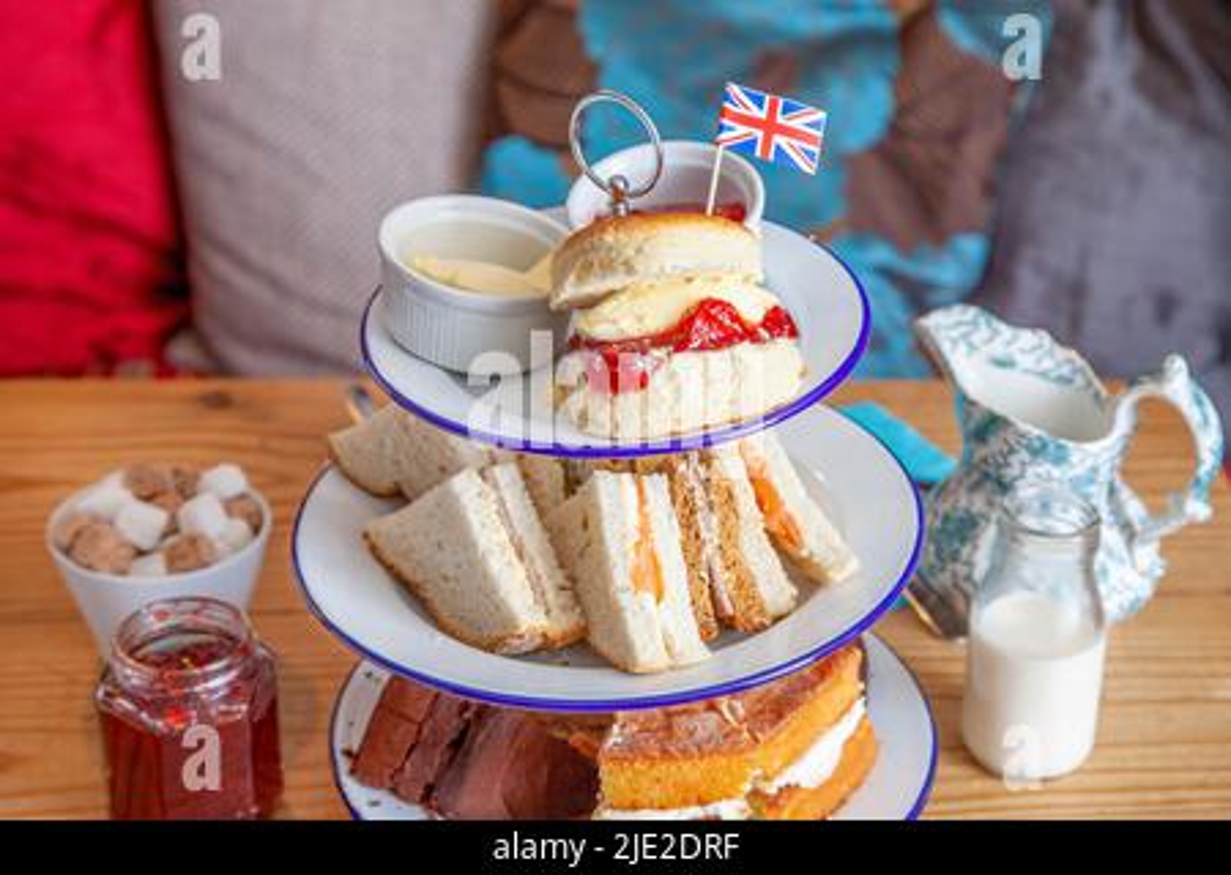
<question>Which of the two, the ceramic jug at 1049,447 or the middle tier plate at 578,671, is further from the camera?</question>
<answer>the ceramic jug</answer>
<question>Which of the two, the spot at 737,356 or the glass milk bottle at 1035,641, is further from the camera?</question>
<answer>the glass milk bottle at 1035,641</answer>
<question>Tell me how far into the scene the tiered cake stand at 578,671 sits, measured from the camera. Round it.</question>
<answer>104 centimeters</answer>
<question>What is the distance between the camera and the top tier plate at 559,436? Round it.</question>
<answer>99 centimeters</answer>
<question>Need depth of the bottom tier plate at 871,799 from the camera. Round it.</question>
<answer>113 centimeters</answer>
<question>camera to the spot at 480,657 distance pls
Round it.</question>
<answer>105 centimeters</answer>
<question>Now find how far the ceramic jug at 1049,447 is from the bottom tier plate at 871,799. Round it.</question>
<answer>18 centimeters</answer>
